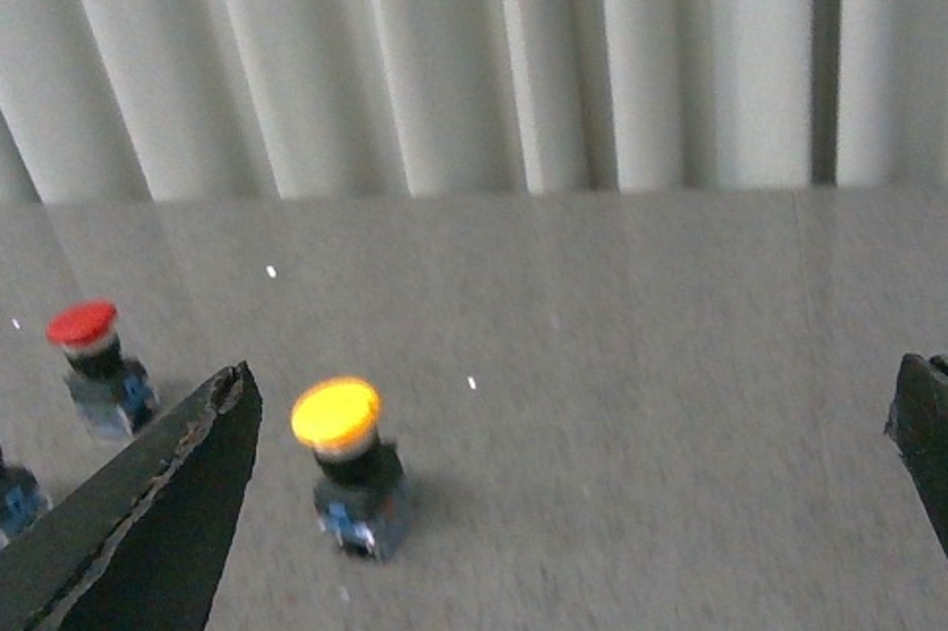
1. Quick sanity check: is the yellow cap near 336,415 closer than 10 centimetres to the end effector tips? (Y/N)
N.
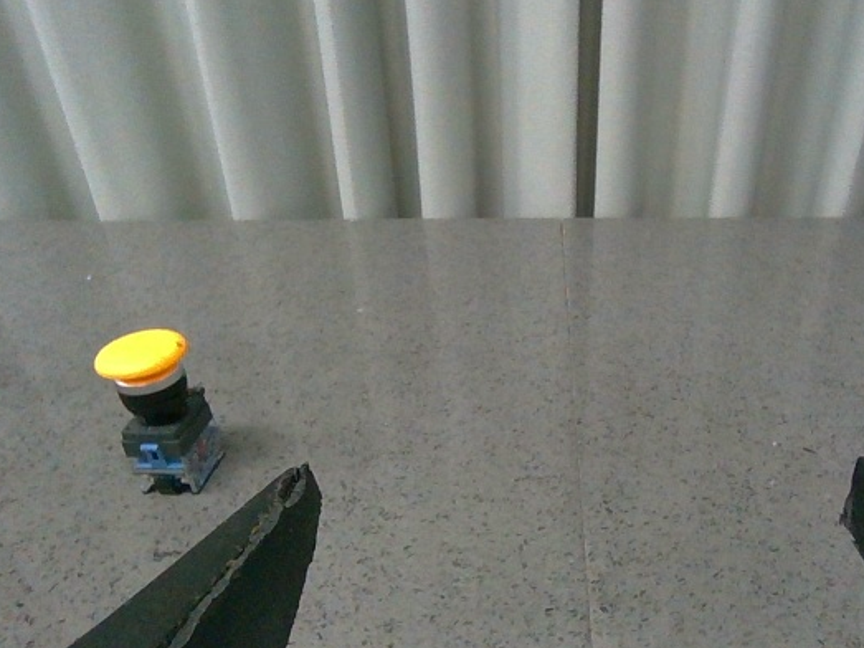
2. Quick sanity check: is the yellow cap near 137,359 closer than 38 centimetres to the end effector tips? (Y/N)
Y.
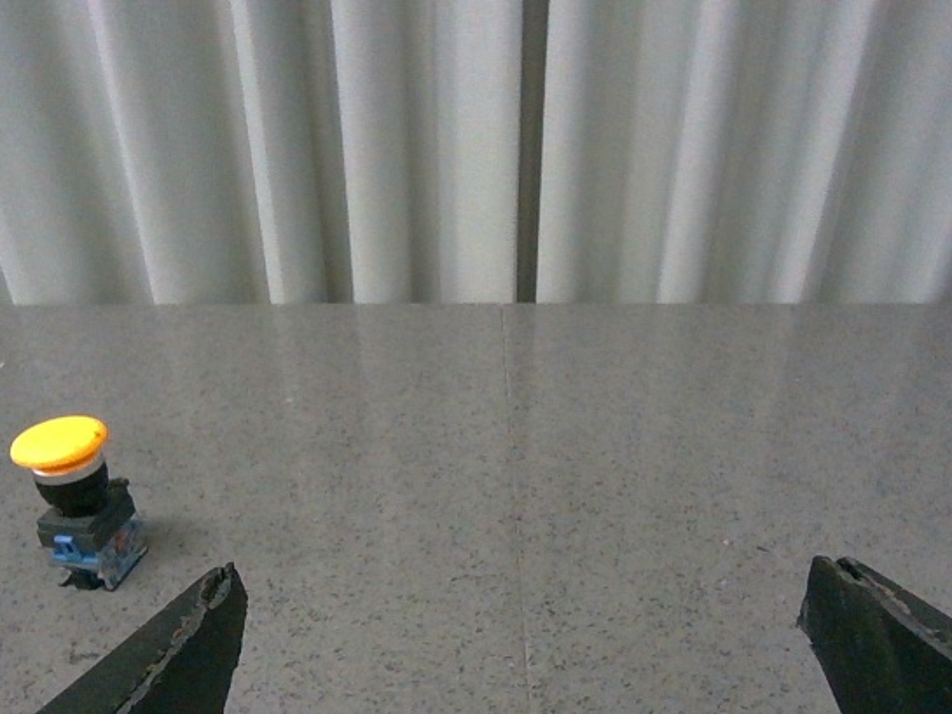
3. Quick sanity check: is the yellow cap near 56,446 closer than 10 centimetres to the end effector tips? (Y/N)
N.
